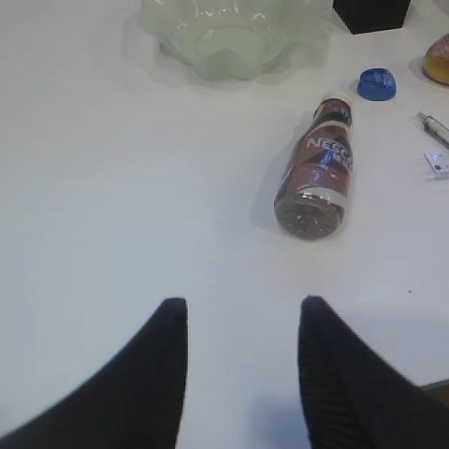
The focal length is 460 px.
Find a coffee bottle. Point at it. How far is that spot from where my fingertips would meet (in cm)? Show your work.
Where the fingertips would meet: pixel (243, 330), depth ≈ 12.0 cm
Coffee bottle: pixel (311, 198), depth ≈ 36.2 cm
Ahead = object depth - fingertip depth = 36.2 - 12.0 = 24.2 cm
Right of the fingertips ≈ 5.9 cm
Down from the fingertips ≈ -4.0 cm
Distance = √(ahead² + right² + down²) = √(24.2² + 5.9² + (-4.0)²) = 25.2 cm
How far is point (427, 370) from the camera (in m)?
0.34
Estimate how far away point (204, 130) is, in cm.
48.4
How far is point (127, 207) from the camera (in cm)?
41.9
